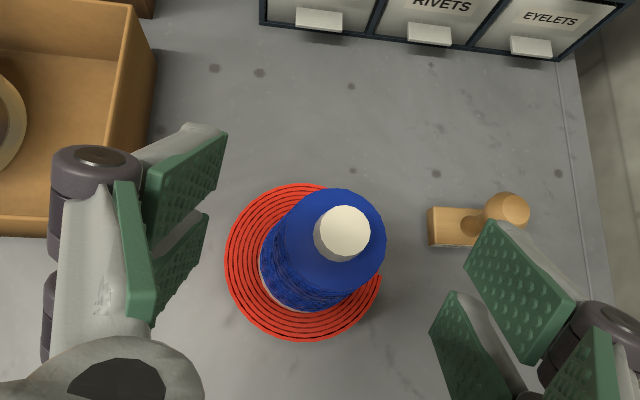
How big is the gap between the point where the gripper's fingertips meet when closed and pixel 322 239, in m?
0.021

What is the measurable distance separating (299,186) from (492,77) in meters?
0.232

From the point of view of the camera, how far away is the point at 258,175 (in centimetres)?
31.8

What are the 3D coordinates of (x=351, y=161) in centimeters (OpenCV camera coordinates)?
(2.7, -3.3, 33.3)

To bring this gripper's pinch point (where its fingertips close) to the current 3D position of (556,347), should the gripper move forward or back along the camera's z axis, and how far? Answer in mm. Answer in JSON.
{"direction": "back", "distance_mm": 37}

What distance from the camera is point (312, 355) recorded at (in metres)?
0.289

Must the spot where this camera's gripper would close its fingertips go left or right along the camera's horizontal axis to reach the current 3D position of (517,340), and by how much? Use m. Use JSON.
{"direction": "right", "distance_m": 0.044}

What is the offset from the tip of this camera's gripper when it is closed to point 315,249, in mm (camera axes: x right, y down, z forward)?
(-7, 3, 32)

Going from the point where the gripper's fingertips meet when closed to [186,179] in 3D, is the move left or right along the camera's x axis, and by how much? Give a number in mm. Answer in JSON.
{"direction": "left", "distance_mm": 39}

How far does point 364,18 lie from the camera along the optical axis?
34.3 centimetres

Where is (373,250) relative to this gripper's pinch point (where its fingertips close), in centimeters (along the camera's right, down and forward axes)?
(1.7, 0.4, 3.7)

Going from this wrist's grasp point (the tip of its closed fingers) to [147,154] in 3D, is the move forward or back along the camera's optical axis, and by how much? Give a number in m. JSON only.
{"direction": "back", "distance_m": 0.039}

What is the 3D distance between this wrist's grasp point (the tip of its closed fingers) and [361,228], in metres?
0.027

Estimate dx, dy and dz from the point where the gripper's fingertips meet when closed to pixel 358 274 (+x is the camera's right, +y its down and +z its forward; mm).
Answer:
(11, 13, 34)

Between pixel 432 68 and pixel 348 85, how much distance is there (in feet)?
0.280

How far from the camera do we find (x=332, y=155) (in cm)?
33.2

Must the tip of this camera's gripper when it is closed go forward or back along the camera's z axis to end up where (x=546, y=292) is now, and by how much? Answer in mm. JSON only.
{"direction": "back", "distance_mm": 34}

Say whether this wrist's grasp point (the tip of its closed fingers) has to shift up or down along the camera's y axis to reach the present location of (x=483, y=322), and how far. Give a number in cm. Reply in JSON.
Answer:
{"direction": "down", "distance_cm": 2.2}

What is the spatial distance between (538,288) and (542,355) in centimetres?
1.8

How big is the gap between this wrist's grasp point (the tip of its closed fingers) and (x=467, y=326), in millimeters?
47
